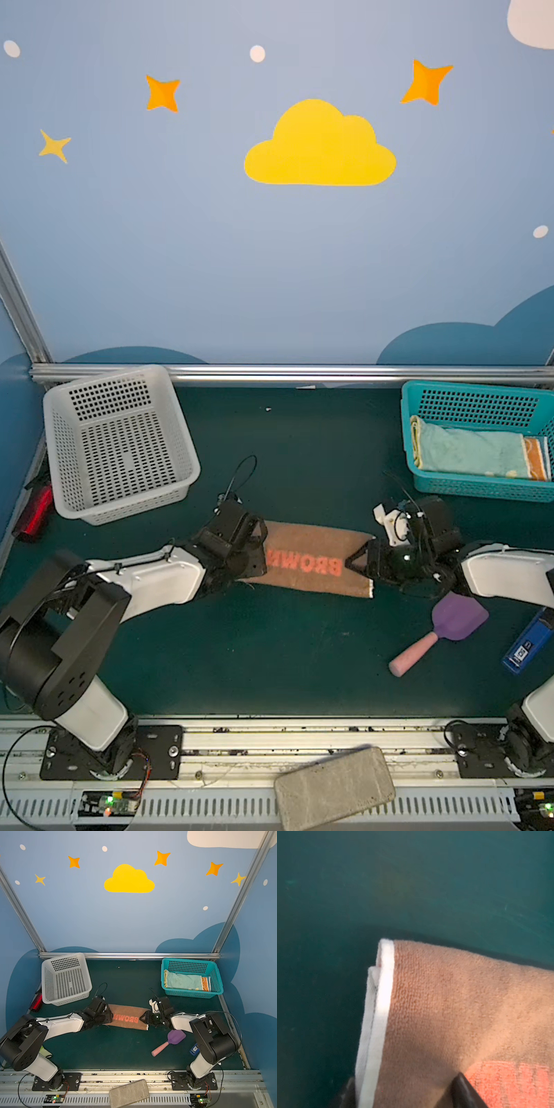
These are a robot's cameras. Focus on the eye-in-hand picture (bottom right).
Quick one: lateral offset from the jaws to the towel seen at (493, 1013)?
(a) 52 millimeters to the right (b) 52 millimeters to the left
a
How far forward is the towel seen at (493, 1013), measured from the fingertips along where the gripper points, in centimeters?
1.7 centimeters
